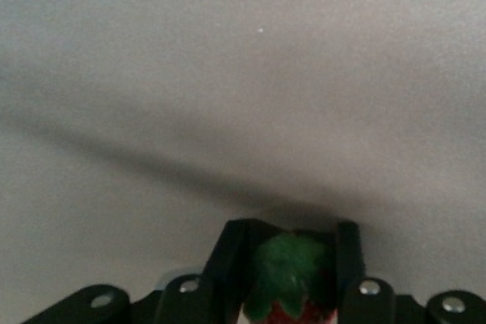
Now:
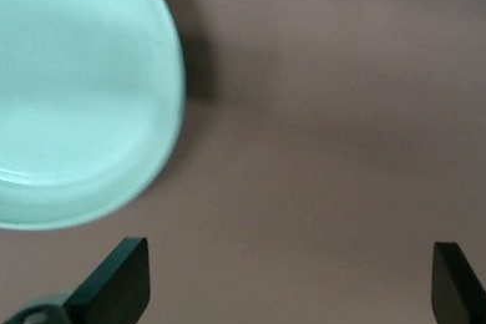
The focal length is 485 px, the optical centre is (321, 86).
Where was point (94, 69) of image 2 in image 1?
out of view
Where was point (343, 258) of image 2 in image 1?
out of view
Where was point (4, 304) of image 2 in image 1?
out of view
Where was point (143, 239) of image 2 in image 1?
on the gripper
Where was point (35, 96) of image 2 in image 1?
out of view
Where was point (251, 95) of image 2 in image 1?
out of view
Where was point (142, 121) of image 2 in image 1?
out of view
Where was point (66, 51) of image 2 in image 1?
out of view
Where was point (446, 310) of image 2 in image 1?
on the gripper
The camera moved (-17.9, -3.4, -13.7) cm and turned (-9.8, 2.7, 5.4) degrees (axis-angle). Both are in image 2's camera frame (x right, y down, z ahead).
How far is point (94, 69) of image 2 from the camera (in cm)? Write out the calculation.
In image 1: out of view, so can't triangulate
Estimated depth ≈ 26.5 cm
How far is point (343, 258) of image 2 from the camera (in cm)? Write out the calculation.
In image 1: out of view, so can't triangulate
Estimated depth ≈ 31.9 cm
